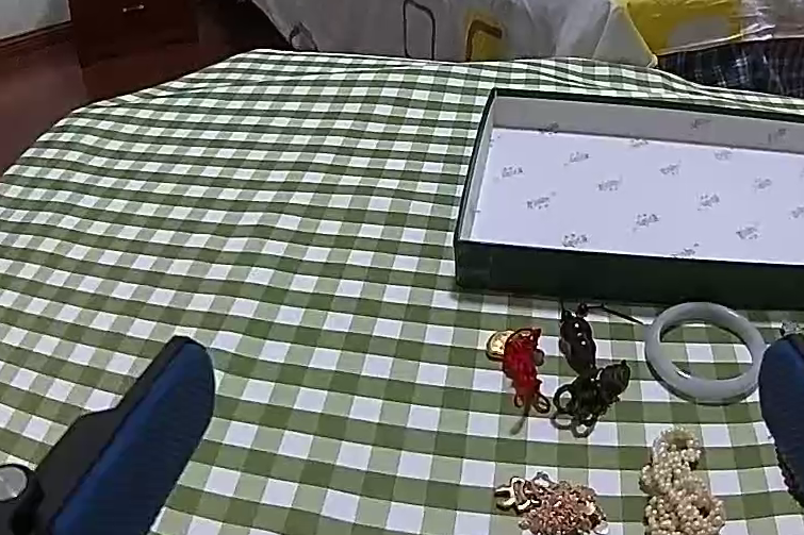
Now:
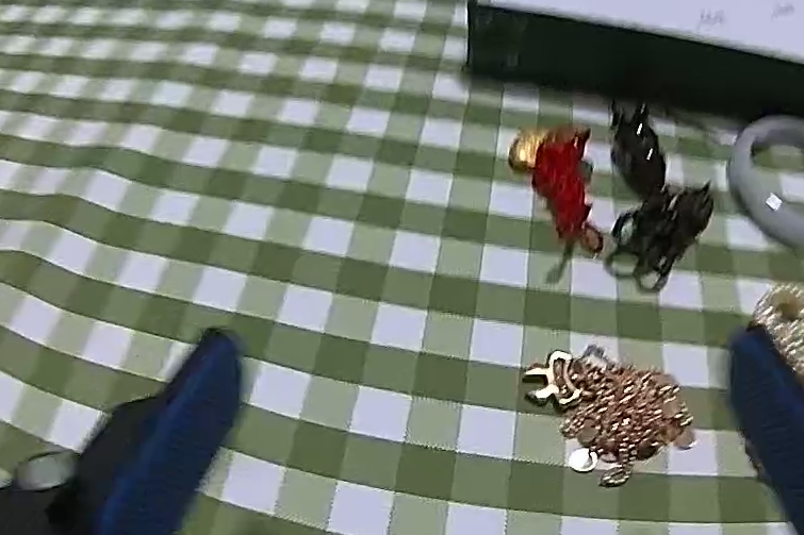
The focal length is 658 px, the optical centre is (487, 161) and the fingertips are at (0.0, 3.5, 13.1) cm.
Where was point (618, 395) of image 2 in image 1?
[554, 501]
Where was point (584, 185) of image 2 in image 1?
[537, 367]
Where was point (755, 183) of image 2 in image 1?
[664, 356]
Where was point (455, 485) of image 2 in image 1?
out of view
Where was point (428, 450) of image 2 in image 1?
out of view
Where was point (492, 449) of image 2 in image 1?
out of view
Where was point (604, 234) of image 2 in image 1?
[550, 400]
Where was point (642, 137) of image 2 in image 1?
[579, 331]
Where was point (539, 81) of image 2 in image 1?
[508, 291]
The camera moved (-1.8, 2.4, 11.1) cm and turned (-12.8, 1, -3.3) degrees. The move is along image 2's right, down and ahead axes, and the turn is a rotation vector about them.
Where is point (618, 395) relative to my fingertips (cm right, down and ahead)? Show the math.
In image 1: (554, 501)
Lens distortion: large, but it has little effect on this depth
Corrected for the turn = (554, 501) rotated by (12.8, -1, 3.3) degrees = (523, 334)
Shift in x = 523 - 618 = -95 px
Pixels from centre = 523 - 487 = 36 px
Depth = (focal length * move right - pixels from centre * move ahead) / shift = (658 * (-1.8) - 36 * 11.1) / (-95) = (-1184.4 - 399.6) / (-95) = -1584 / (-95) = 16.7 cm
Right of the camera ~ 3.5 cm
Down from the camera ~ 6.3 cm
Offset = (right, down, depth) - fingertips = (3.5, 6.3, 16.7) - (0.0, 3.5, 13.1) = (3.5, 2.8, 3.6) cm
If I closed now, would that point be between the fingertips? no
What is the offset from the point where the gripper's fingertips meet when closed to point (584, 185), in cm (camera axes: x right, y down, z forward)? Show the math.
In image 1: (537, 367)
Lens distortion: small
Corrected for the turn = (537, 367) rotated by (12.8, -1, 3.3) degrees = (516, 216)
Shift in x = 516 - 584 = -68 px
Pixels from centre = 516 - 487 = 29 px
Depth = (focal length * move right - pixels from centre * move ahead) / shift = (658 * (-1.8) - 29 * 11.1) / (-68) = (-1184.4 - 321.9) / (-68) = -1506.3 / (-68) = 22.2 cm
Right of the camera = (x - centre x) * depth / focal length = (584 - 487) * 22.2 / 658 = 3.3 cm
Down from the camera = (y - centre y) * depth / focal length = (185 - 161) * 22.2 / 658 = 0.8 cm
Offset = (right, down, depth) - fingertips = (3.3, 0.8, 22.2) - (0.0, 3.5, 13.1) = (3.3, -2.7, 9.1) cm
If I closed now, would that point be between the fingertips? no
